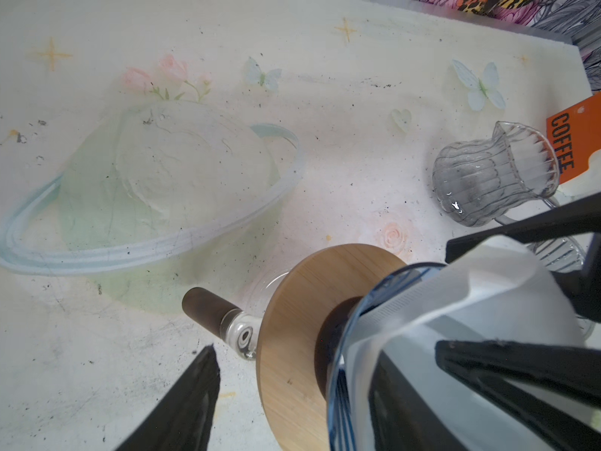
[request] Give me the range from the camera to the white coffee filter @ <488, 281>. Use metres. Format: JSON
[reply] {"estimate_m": 0.085}
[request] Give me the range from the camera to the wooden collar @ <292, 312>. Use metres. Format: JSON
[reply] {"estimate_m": 0.136}
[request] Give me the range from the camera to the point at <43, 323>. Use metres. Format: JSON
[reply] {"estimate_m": 0.194}
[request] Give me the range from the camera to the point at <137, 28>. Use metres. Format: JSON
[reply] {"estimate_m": 0.248}
